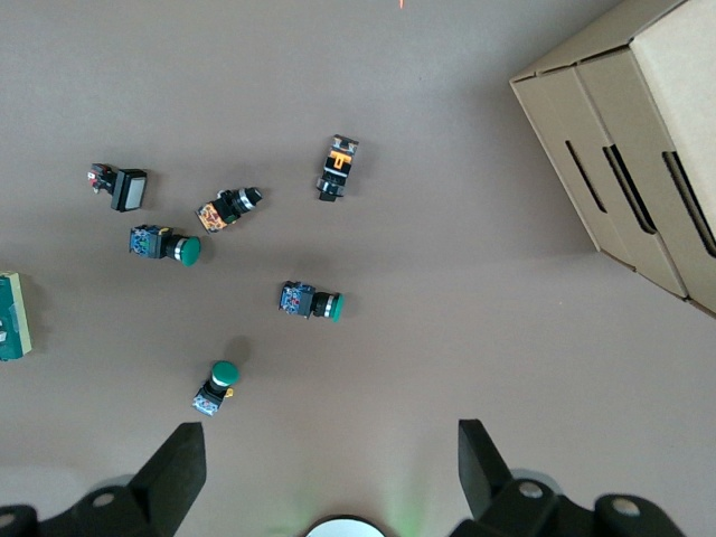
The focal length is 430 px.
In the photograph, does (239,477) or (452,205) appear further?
(239,477)

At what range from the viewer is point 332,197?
1.696 feet

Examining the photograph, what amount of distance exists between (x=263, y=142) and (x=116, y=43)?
19.5 centimetres

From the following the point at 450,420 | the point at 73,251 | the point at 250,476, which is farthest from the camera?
the point at 250,476

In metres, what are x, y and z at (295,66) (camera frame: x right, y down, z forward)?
(-0.074, -0.232, 0.490)

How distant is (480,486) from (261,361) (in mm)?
531

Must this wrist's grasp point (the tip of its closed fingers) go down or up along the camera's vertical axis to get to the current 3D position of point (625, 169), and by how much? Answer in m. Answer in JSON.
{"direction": "up", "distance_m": 0.142}

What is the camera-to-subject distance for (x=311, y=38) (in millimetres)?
480

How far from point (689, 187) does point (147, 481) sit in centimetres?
33.8

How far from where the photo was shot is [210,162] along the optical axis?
0.528 m

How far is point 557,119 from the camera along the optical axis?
421 millimetres

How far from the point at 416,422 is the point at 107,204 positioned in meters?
0.520

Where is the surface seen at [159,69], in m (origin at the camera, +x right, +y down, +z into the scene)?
(-0.233, -0.232, 0.496)

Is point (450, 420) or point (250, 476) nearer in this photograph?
point (450, 420)

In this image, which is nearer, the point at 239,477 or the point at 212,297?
the point at 212,297

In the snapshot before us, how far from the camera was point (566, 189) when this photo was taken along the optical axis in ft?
1.716

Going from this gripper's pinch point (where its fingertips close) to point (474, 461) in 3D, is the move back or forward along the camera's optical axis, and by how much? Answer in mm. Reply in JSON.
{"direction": "back", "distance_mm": 39}

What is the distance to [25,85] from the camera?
1.661 feet

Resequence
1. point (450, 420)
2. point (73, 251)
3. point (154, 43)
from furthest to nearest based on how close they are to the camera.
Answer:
point (450, 420)
point (73, 251)
point (154, 43)

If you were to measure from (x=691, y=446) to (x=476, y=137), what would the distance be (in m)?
0.567

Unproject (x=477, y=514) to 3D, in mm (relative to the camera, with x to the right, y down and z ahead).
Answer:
(33, 69, 121)

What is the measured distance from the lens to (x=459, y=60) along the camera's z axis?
0.482m

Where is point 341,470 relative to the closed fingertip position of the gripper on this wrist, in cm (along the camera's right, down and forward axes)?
(-1.9, 25.4, 51.2)

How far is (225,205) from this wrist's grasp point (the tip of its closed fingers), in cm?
40.8

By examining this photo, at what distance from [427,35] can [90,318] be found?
575mm

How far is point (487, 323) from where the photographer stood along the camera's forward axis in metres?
0.587

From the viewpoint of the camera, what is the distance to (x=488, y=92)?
19.37 inches
